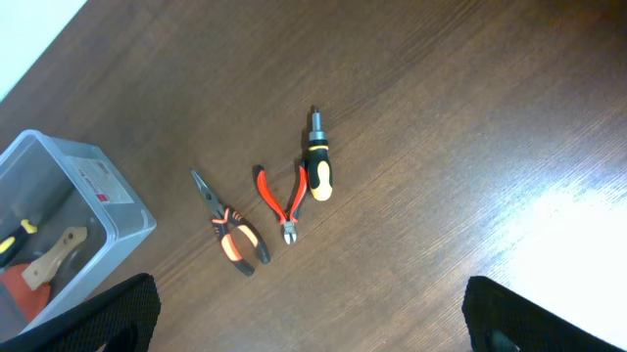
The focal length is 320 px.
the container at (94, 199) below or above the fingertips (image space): above
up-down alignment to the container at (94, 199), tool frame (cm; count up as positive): -10.9
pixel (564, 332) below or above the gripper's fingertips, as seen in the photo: below
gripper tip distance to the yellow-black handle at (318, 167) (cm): 29.9
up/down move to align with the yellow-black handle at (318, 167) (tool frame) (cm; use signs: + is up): -8.3
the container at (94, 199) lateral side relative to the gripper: left
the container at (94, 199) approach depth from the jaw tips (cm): 25.0
